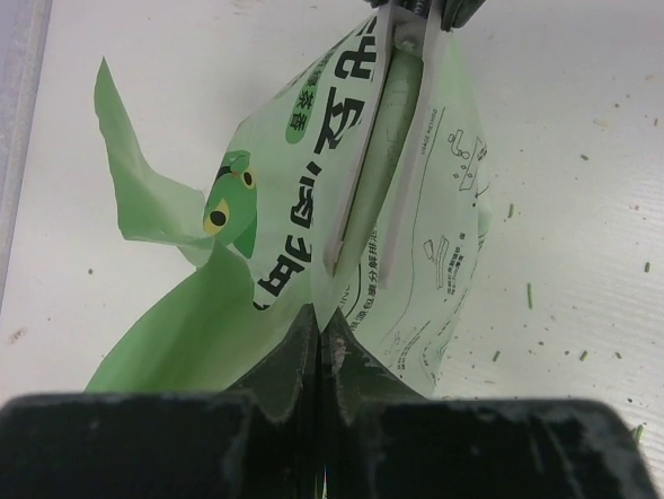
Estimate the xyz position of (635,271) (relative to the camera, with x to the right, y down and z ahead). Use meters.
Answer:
(0.177, 0.013, 0.256)

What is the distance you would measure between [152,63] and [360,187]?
35.8cm

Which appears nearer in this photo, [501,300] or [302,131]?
[302,131]

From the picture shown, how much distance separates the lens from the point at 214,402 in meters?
0.033

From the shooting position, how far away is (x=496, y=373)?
0.285 metres

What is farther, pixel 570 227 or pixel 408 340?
pixel 570 227

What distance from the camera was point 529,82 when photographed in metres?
0.278

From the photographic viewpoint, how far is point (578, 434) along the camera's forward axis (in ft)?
0.104

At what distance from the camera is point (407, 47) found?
0.105m

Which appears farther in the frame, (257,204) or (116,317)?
(116,317)

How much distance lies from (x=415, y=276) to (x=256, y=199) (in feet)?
0.271

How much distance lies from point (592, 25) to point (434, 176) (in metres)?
0.177

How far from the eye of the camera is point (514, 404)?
0.033 metres

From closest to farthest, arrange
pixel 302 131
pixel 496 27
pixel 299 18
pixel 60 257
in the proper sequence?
pixel 302 131
pixel 496 27
pixel 299 18
pixel 60 257

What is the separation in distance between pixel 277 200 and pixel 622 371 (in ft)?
0.741

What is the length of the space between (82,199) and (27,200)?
8.6 centimetres

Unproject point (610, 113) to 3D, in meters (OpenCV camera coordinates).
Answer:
(0.165, -0.081, 0.261)

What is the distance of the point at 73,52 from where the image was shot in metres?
0.439

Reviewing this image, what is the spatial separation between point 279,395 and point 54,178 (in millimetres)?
477

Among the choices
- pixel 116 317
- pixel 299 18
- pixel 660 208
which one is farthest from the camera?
pixel 116 317

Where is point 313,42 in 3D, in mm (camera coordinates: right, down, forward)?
(-14, -158, 336)

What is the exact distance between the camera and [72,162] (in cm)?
43.9

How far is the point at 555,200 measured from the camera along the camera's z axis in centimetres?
27.2
